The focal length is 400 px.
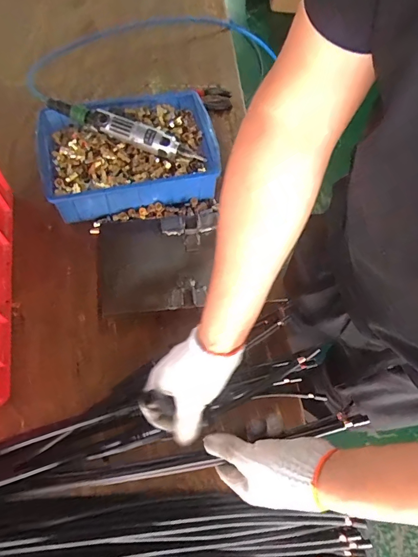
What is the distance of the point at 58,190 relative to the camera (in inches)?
25.80

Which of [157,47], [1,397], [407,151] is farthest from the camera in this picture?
[157,47]

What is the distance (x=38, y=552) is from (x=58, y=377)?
0.22 meters

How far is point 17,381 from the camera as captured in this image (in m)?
0.59

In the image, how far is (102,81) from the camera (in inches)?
33.52

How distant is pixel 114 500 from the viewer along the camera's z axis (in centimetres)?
51.3

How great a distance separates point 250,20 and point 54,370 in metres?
2.22

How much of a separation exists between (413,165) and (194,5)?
111.0cm

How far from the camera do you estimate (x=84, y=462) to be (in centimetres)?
52.5

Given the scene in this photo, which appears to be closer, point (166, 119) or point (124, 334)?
point (124, 334)

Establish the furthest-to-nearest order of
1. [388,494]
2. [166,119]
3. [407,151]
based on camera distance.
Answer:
[166,119] → [388,494] → [407,151]

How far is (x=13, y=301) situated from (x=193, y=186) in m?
0.35

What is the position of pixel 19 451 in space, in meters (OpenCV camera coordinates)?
(-0.248, 0.227, 0.518)

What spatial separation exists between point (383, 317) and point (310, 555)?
0.33 metres

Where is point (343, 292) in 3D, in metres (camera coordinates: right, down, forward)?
(0.185, 0.020, 0.548)

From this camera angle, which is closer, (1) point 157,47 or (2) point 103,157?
(2) point 103,157

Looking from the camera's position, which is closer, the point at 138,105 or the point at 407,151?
the point at 407,151

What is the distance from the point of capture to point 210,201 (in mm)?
732

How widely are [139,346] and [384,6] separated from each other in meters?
0.52

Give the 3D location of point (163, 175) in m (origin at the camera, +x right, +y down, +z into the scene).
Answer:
(-0.077, -0.176, 0.682)

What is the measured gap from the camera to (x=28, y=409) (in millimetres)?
572

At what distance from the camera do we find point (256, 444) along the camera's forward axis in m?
0.42

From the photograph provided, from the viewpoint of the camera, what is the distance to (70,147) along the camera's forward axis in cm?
69.2
